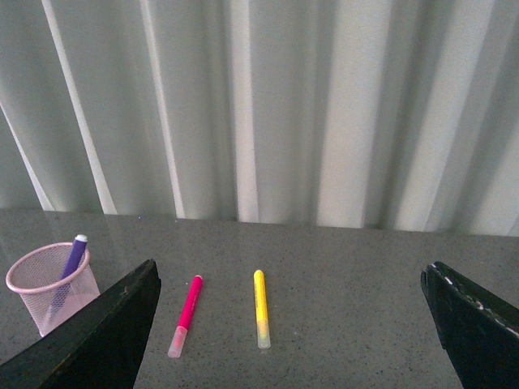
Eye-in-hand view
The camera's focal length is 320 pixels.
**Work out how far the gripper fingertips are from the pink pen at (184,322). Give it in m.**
My estimate: 0.371 m.

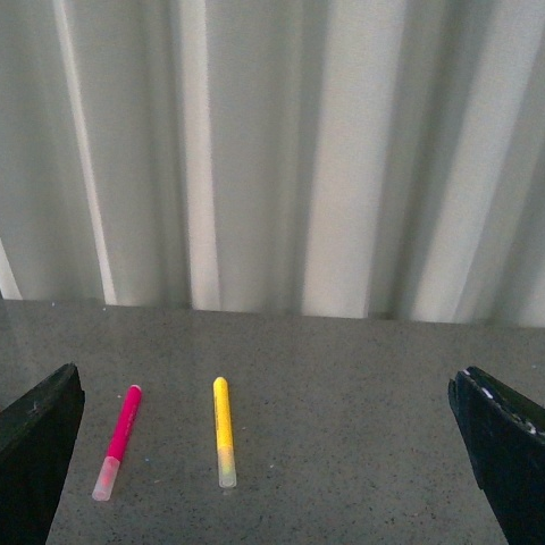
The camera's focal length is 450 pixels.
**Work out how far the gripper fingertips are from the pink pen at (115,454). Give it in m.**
My estimate: 0.369 m.

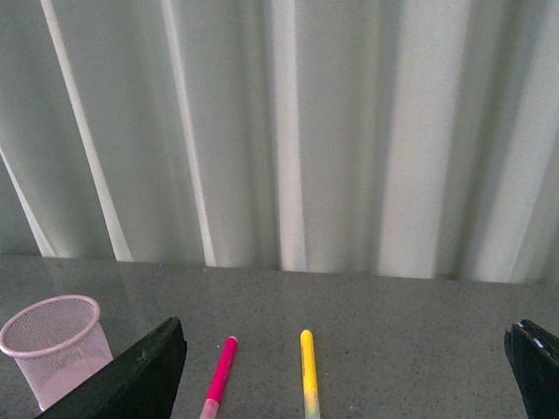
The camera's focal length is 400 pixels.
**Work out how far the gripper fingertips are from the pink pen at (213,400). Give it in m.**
My estimate: 0.366 m.

